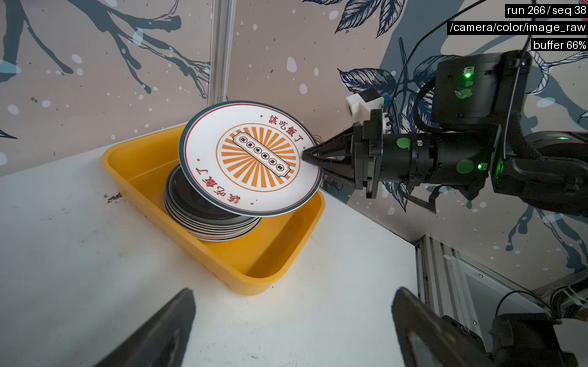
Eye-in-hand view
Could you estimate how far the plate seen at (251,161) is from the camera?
27 cm

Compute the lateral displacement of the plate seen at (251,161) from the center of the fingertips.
5 cm left

